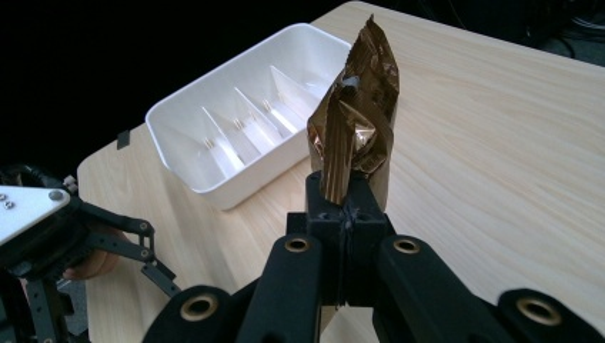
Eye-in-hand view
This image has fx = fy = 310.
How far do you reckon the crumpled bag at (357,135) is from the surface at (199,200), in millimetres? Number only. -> 325
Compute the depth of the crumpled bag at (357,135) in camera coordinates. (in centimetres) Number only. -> 9.7
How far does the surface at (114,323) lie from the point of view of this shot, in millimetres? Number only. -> 309
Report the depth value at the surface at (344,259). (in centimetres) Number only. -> 8.2
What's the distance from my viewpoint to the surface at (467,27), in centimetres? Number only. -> 129.3
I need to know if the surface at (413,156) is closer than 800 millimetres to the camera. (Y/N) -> Y.
